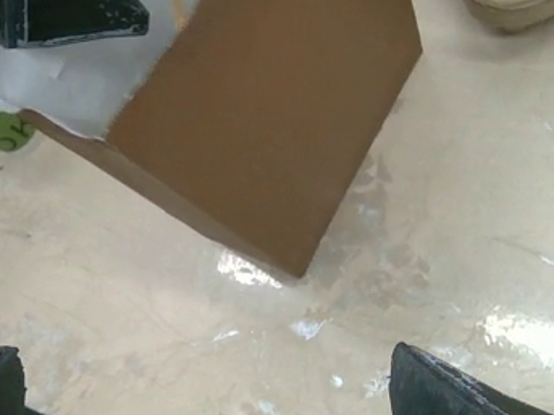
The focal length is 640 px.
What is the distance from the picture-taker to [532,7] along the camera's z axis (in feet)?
1.50

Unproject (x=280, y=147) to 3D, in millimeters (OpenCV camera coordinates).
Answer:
(1, -37, 412)

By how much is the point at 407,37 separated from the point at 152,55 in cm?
26.9

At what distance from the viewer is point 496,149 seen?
491 millimetres

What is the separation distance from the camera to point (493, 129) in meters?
0.50

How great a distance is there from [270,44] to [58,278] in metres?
0.36

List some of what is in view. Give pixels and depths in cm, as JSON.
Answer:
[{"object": "bare tabletop", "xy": [205, 364], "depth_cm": 51.7}]

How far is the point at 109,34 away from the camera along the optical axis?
0.941 feet

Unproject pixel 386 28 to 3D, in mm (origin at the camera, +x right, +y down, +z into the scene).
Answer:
(75, -123, 469)

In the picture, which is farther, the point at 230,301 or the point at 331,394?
the point at 230,301

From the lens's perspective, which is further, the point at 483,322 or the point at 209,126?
the point at 483,322

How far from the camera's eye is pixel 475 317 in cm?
45.4

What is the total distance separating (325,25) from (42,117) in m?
0.18

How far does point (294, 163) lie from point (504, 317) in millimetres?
179

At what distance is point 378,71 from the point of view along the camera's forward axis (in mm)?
488

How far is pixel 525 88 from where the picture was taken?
498 millimetres

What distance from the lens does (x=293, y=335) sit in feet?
1.63

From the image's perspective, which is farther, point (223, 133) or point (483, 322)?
point (483, 322)
